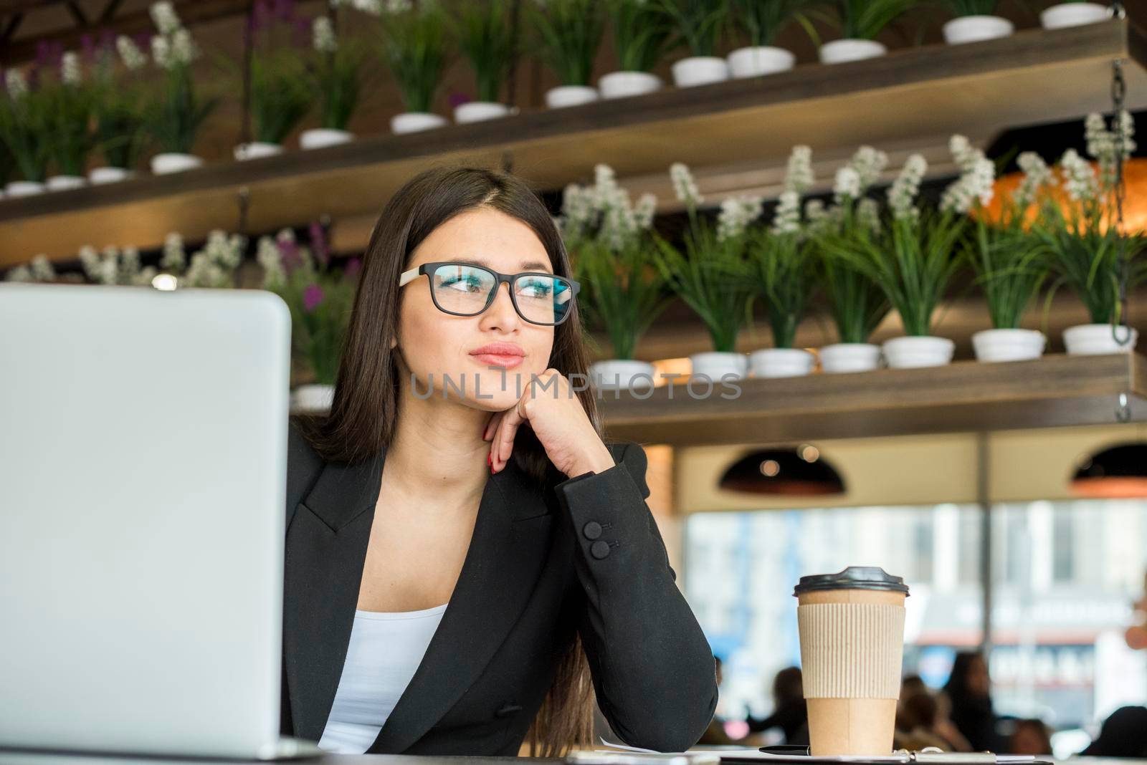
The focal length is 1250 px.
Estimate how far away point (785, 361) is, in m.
2.977
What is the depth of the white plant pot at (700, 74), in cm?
309.6
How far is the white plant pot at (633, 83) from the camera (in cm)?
319.9
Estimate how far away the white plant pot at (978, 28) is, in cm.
279.5
